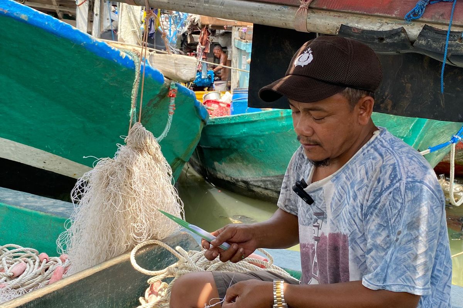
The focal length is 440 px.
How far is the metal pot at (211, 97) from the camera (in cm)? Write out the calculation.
Endpoints: (202, 97), (220, 95)
True span ≈ 35.8 cm
Span in pixels = sqrt((220 - 202)^2 + (97 - 95)^2) = 18 px
Distance from the camera = focal length * true span / span in pixels = 440 * 35.8 / 18 = 875.1 cm
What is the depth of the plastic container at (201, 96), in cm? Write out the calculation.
Endpoints: (194, 92), (208, 92)
True span ≈ 31.7 cm
Span in pixels = 208 - 194 = 14 px
Distance from the camera = focal length * true span / span in pixels = 440 * 31.7 / 14 = 996.3 cm
